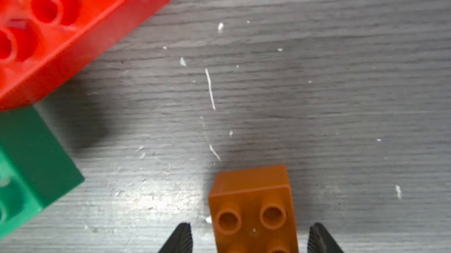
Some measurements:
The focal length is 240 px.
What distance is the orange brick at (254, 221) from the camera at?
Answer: around 0.086 meters
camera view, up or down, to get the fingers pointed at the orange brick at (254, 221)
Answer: up
